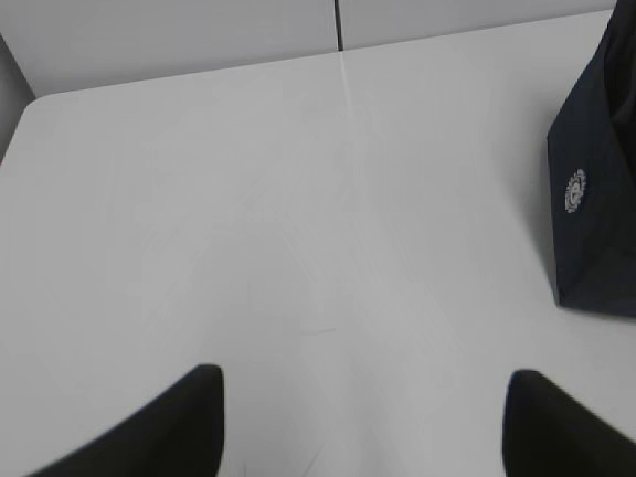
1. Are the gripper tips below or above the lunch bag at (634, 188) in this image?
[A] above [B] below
B
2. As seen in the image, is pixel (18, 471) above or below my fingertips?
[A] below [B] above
A
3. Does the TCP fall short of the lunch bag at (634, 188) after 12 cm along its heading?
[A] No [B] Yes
B
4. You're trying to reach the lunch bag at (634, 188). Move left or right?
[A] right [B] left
A
